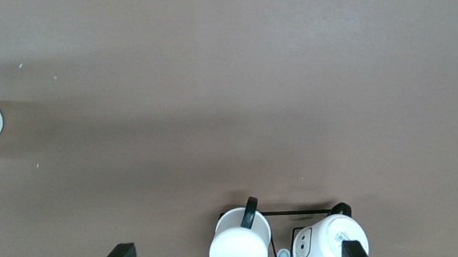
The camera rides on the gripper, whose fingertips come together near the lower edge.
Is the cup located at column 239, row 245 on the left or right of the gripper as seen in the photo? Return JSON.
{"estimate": "left"}
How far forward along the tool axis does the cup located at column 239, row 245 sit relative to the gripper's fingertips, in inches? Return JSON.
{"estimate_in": 13}
